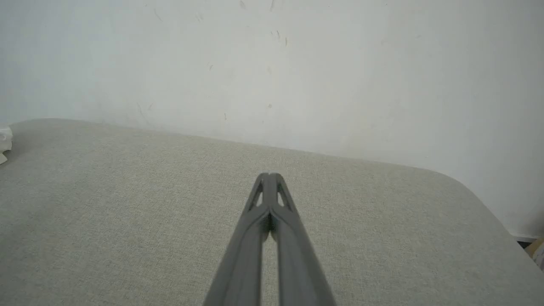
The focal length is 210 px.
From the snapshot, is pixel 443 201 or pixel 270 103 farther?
pixel 270 103

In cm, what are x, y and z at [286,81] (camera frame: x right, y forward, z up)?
(3.2, 51.4, 21.6)

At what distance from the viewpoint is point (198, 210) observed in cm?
27.8

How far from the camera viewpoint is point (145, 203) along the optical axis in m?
0.284

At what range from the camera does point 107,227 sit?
0.247m

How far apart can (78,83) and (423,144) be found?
0.997m

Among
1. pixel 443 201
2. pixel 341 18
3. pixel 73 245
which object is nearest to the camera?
pixel 73 245

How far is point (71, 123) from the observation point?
50.1 centimetres

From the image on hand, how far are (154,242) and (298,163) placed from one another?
0.872 feet

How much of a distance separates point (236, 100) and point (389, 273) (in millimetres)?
499

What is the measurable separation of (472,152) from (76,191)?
2.734 ft

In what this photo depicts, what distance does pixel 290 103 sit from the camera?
0.539 meters

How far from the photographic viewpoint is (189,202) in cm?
29.1

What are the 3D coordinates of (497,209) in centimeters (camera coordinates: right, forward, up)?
(66.5, 59.4, -11.9)

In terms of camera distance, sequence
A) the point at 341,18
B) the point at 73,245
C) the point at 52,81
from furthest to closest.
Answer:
the point at 52,81, the point at 341,18, the point at 73,245

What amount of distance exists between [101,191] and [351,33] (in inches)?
21.54

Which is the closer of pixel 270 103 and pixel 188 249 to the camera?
pixel 188 249

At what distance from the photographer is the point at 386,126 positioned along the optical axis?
1.733ft

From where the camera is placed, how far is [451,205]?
1.066 ft

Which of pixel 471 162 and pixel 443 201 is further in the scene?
pixel 471 162

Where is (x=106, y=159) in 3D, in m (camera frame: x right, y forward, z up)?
(-0.306, 0.377, 0.019)

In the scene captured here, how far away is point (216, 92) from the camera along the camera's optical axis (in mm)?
555

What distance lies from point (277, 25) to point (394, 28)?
244 millimetres
